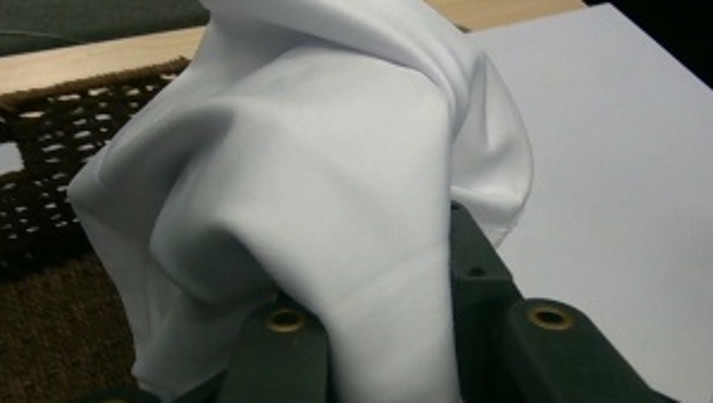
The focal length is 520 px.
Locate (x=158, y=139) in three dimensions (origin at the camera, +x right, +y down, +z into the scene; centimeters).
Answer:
(-3.9, -1.2, 10.1)

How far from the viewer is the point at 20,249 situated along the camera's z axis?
29.5cm

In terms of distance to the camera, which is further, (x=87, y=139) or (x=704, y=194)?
(x=704, y=194)

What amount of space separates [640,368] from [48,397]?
0.384 m

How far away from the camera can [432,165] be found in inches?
3.66

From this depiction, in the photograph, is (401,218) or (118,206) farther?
(118,206)

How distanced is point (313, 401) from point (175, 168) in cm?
6.4

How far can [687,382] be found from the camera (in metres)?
0.382

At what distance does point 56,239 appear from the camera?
1.000 ft

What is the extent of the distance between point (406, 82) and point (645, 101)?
0.586 m

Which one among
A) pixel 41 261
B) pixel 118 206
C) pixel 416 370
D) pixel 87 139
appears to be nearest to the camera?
pixel 416 370

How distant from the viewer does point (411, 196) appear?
0.090 meters

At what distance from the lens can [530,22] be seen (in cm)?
62.8

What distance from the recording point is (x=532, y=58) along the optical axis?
585 millimetres

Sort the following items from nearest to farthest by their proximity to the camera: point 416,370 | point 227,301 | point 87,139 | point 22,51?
point 416,370
point 227,301
point 87,139
point 22,51

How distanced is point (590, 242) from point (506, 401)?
405 millimetres

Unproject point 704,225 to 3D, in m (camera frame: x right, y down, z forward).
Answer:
(0.325, 0.022, 0.489)

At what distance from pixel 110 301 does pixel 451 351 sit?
0.268 meters

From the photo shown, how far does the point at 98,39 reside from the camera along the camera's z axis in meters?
1.427

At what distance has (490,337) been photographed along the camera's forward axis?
0.083 meters

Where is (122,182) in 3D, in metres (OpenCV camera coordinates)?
(-0.054, -0.004, 0.118)

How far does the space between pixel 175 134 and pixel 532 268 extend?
0.363m

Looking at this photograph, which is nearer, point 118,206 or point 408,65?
point 408,65
